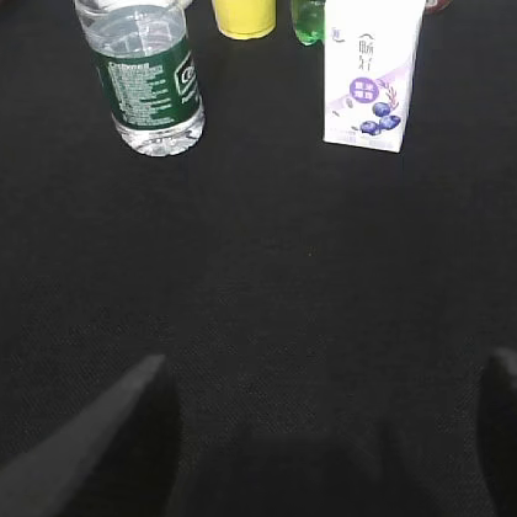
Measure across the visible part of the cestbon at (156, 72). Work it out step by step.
Actual span ≈ 5.2 cm
Edges: (99, 81), (194, 67)
Apparent span = √((194 - 99)² + (81 - 67)²) = 96 px
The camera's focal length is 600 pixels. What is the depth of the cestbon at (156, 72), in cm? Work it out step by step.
Distance = focal length · actual span / apparent span = 600 · 5.2 / 96 = 32.5 cm
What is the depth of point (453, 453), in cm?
25.6
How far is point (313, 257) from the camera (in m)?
0.319
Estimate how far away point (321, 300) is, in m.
0.303
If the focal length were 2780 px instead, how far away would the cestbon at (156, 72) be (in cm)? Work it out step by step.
Distance = focal length · actual span / apparent span = 2780 · 5.2 / 96 = 150.6 cm
